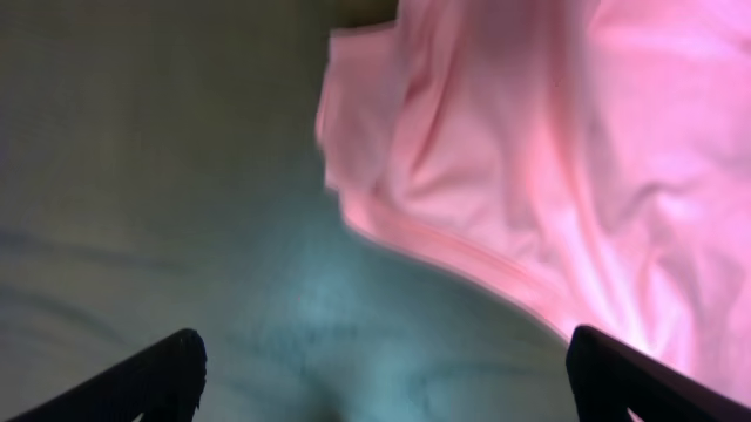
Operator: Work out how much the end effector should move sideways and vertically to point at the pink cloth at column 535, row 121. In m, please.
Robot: 0.095 meters right; 0.021 meters up
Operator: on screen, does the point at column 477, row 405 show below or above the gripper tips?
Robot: below
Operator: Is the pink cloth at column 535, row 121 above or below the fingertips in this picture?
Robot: above
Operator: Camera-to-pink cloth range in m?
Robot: 0.228 meters
